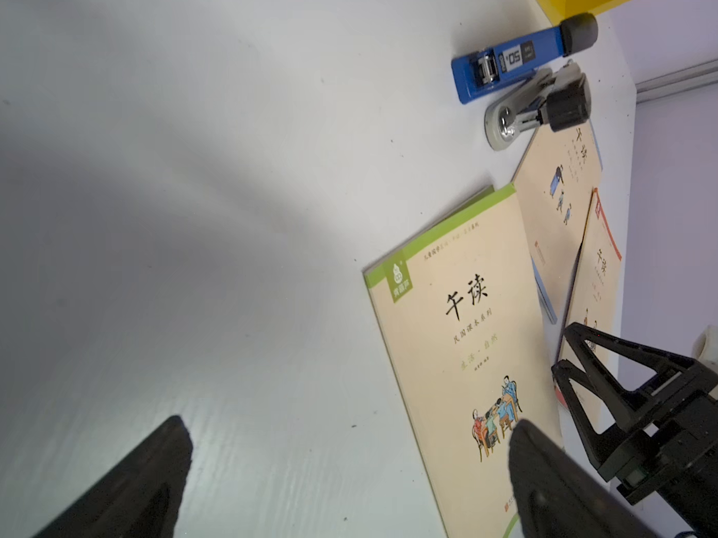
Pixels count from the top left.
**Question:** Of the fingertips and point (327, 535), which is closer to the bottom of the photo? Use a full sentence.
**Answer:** Point (327, 535) is nearer the bottom of the photo than the fingertips.

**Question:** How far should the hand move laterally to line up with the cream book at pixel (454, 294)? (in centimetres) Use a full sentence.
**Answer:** For the fingers to line up with the cream book at pixel (454, 294), the hand should shift 7.9 cm right.

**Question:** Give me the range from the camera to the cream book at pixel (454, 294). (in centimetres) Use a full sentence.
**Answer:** The depth at the cream book at pixel (454, 294) is 25.6 cm.

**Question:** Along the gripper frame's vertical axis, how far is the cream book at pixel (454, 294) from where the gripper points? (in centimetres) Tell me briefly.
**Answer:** Move the gripper 6.4 cm down.

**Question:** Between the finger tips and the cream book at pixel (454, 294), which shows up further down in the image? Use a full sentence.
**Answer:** The finger tips are further down in the image.

